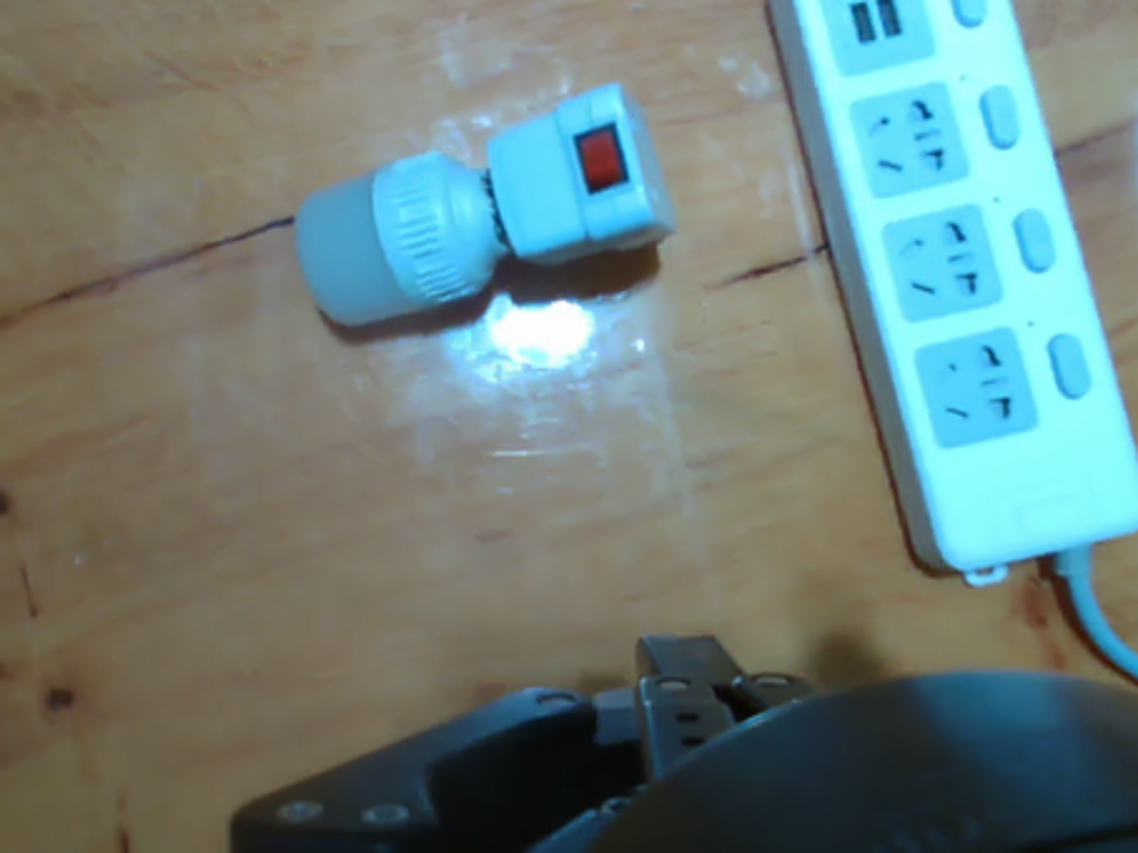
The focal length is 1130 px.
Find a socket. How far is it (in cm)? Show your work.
Pixel: (941, 259)
Opposite edges: (930, 214), (954, 311)
Size in the image = sqrt((954 - 930)^2 + (311 - 214)^2) = 100 px
Actual size ≈ 3.3 cm
Distance = focal length * actual size / size in the image = 1130 * 3.3 / 100 = 37.3 cm
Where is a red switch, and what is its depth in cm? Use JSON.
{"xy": [597, 141], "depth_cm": 33.3}
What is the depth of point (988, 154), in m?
0.375
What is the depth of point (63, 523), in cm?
40.6
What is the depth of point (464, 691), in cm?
40.0
